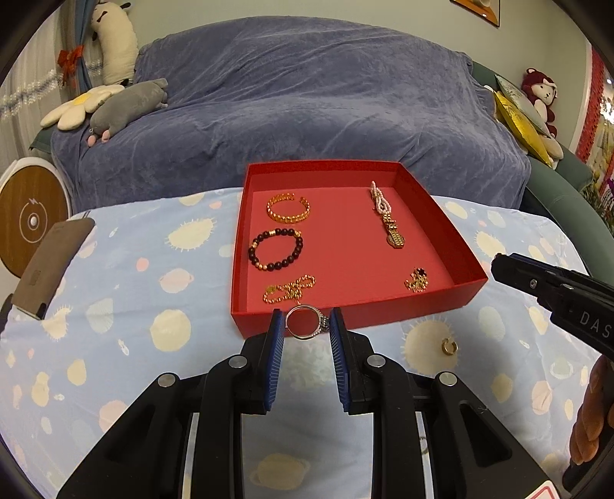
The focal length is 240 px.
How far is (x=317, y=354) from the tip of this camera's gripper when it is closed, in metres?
0.076

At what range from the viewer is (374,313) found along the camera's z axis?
188 millimetres

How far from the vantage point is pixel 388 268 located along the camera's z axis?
0.260 meters

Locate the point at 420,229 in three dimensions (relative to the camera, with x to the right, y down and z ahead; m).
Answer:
(0.157, -0.040, 0.307)

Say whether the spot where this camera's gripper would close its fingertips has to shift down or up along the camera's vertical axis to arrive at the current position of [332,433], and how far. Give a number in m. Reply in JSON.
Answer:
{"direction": "down", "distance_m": 0.100}

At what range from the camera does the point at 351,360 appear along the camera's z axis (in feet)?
0.249

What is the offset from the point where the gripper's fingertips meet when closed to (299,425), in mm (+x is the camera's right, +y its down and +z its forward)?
(-7, 94, 20)

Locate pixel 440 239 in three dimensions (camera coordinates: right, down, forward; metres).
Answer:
(0.166, -0.024, 0.266)

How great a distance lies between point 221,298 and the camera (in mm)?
224

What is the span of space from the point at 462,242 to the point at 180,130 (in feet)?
2.764

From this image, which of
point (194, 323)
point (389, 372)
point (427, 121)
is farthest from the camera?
point (427, 121)

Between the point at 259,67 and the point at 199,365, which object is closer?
the point at 199,365

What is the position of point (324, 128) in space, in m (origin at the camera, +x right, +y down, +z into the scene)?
(0.049, -0.406, 0.667)

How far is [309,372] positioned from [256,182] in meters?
0.273

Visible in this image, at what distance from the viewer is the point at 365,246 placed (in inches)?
11.13

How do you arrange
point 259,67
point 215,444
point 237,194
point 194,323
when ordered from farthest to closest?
1. point 259,67
2. point 237,194
3. point 194,323
4. point 215,444

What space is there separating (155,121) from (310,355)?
988 mm

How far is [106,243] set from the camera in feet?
0.860

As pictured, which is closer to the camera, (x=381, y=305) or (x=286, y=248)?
(x=381, y=305)

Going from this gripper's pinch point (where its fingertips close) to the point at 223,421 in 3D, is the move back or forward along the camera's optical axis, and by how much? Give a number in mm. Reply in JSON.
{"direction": "back", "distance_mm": 84}

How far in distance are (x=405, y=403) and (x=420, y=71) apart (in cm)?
145.0

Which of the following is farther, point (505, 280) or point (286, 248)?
point (286, 248)

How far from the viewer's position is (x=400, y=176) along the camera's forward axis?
1.137 ft

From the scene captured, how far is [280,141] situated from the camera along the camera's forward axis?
67.6cm

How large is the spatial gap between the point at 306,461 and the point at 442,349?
0.160 metres

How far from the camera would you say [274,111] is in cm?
67.9

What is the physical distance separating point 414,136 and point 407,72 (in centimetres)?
58.5
